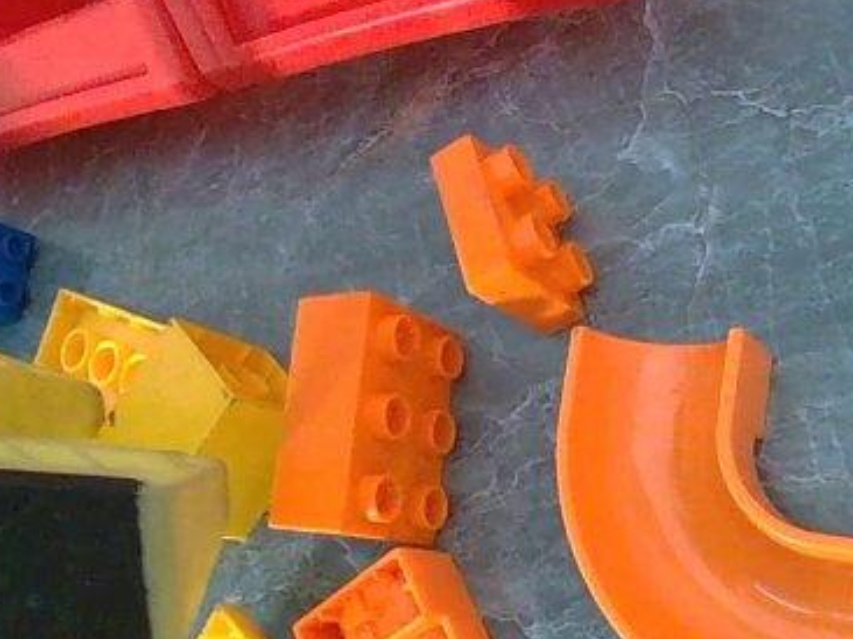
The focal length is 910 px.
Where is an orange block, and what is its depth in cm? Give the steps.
Pixel: (374, 369)
Endpoints: (356, 535), (385, 296)
Size in pixels = sqrt((385 - 356)**2 + (535 - 296)**2) = 241 px
Real size ~ 4.7 cm
Distance from the camera = focal length * real size / size in pixels = 910 * 4.7 / 241 = 17.7 cm
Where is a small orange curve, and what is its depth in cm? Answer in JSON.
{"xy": [800, 633], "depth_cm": 14.3}
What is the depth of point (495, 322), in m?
0.20
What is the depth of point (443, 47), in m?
0.23
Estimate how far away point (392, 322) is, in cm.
17.9
